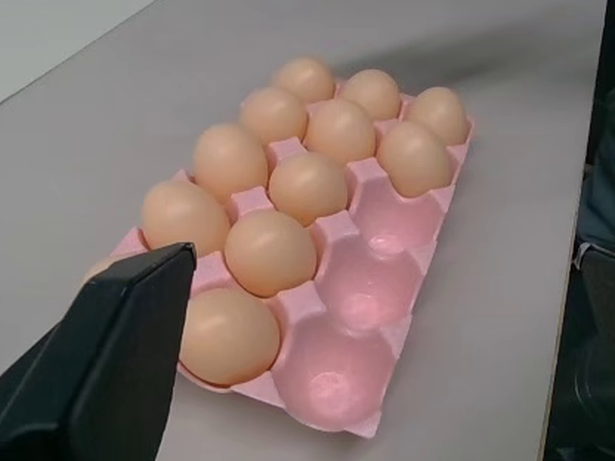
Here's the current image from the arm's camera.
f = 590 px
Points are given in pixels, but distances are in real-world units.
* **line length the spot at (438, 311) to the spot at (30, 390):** 24.3 cm.
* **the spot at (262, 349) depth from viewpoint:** 23.0 cm.
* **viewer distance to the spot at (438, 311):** 28.6 cm.
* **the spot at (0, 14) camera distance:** 48.3 cm.
